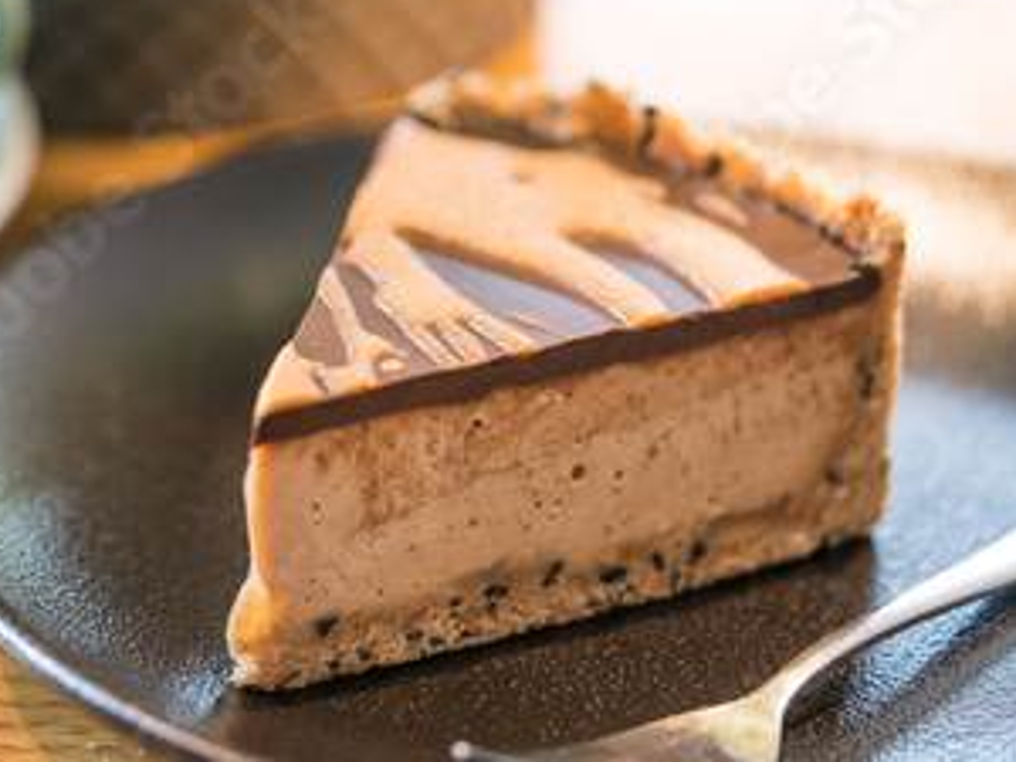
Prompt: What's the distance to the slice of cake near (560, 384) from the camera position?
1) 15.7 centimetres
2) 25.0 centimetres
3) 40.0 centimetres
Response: 3

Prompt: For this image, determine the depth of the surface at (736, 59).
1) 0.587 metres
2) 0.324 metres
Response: 1

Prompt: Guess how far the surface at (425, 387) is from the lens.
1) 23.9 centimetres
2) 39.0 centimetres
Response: 2

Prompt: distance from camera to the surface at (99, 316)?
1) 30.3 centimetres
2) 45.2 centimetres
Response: 2

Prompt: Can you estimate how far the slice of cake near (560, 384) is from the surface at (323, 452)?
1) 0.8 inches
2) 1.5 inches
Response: 2

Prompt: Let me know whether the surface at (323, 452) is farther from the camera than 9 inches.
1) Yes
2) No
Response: 1

